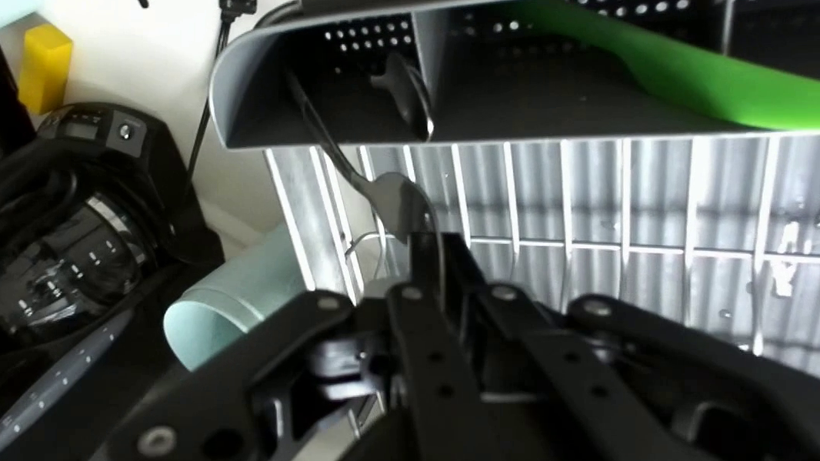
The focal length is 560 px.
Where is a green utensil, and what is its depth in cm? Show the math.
Location: (705, 74)
Endpoints: (656, 96), (674, 39)
Size in the image = √((674 − 656)² + (96 − 39)²) = 60 px
Actual size ≈ 2.2 cm
Distance from the camera = focal length × actual size ÷ size in the image = 560 × 2.2 ÷ 60 = 20.5 cm
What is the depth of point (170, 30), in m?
0.446
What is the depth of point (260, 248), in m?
0.435
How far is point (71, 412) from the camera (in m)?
0.423
